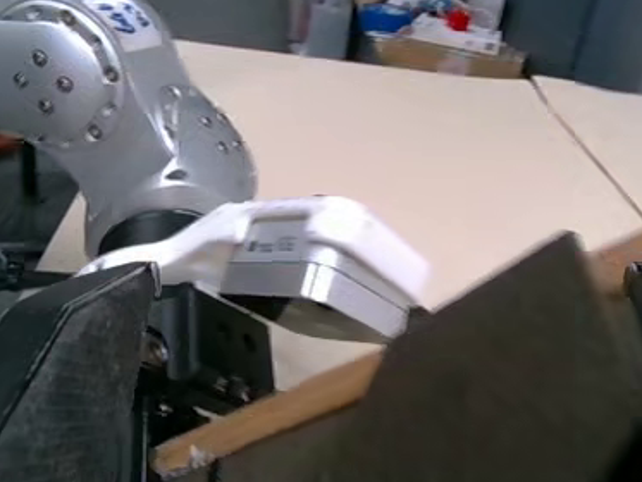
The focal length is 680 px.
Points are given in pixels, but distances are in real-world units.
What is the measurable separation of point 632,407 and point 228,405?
5.03 inches

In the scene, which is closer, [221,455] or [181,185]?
[221,455]

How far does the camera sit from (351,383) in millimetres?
149

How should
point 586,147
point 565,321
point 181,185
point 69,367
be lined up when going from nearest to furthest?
1. point 69,367
2. point 565,321
3. point 181,185
4. point 586,147

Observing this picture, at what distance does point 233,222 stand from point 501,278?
88mm

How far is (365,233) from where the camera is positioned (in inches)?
7.17

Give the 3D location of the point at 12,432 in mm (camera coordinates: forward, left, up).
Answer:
(63, 28, -17)

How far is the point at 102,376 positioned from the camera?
83 millimetres

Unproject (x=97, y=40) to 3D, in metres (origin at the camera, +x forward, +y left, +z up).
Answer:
(0.236, 0.078, 0.070)

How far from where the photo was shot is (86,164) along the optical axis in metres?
0.25

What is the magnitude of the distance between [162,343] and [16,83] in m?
0.12

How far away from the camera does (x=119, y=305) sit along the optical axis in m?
0.09

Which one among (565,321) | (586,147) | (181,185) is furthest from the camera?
(586,147)

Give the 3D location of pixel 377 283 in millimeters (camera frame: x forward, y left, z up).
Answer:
(186, -16, -11)

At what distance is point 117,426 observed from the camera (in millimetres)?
89

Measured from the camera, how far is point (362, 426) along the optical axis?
0.448 feet

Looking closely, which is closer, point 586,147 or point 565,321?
point 565,321

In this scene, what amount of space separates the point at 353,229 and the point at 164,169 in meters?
0.09

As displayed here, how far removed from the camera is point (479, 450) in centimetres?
10.3

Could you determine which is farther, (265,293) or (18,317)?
(265,293)

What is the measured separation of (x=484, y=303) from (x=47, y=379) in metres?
0.08

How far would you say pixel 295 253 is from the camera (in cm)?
17.6

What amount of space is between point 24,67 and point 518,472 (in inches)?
8.46
